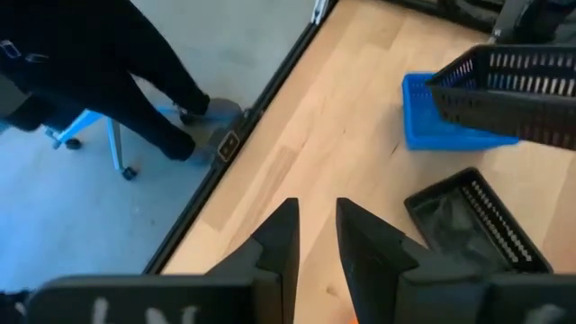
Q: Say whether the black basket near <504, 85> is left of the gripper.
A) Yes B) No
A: B) No
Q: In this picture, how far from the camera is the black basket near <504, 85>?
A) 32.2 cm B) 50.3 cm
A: A) 32.2 cm
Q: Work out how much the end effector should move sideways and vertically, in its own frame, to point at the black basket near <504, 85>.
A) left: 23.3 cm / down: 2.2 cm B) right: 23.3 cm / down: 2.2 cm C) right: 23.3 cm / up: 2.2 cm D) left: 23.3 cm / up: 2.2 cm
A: C) right: 23.3 cm / up: 2.2 cm
